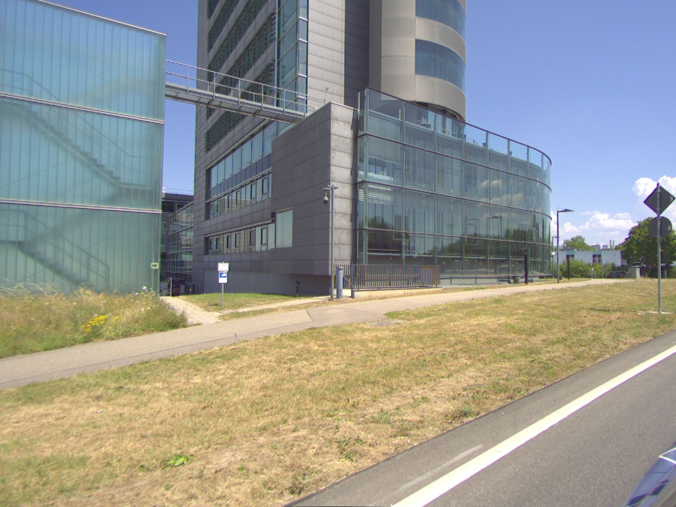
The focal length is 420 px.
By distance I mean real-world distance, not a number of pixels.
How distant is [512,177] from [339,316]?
776 inches

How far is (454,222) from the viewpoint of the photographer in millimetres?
23806

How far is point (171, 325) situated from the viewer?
11751 mm

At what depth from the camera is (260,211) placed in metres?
29.9

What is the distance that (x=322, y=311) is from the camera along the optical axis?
44.3 ft

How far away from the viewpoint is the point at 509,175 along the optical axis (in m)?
27.4

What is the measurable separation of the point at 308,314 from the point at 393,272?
932 cm

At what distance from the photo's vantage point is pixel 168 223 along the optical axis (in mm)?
64301

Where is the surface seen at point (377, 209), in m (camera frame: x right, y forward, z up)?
(1.95, 20.39, 2.05)

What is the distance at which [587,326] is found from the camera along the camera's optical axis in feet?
29.9

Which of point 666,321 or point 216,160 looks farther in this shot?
point 216,160

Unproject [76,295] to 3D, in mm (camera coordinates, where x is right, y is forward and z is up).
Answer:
(-9000, 14419, -1398)

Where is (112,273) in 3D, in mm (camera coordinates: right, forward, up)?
(-8327, 15459, -704)

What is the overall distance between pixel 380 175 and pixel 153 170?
415 inches

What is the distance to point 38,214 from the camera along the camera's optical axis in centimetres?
1435

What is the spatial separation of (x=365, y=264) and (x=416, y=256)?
6210mm

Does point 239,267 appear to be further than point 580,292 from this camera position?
Yes

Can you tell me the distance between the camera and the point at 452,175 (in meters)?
24.0

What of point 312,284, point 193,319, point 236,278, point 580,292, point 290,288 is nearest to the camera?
point 193,319

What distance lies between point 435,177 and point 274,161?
9.39m

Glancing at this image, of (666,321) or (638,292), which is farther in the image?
(638,292)

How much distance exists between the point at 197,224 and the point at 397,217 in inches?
1247

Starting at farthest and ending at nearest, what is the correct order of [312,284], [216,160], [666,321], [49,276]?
1. [216,160]
2. [312,284]
3. [49,276]
4. [666,321]
